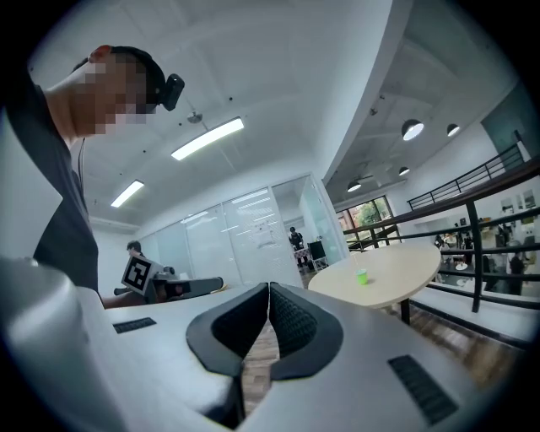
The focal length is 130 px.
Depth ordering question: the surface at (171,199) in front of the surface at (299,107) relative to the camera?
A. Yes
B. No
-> B.
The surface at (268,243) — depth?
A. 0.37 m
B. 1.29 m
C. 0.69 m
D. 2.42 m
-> D.
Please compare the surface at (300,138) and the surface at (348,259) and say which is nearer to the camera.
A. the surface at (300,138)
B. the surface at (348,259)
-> B.
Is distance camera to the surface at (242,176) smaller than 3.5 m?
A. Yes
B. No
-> A.
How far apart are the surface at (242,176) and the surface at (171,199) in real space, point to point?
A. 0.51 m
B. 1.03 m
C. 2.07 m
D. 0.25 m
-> C.
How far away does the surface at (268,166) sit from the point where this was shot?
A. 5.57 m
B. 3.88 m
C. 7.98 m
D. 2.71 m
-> D.
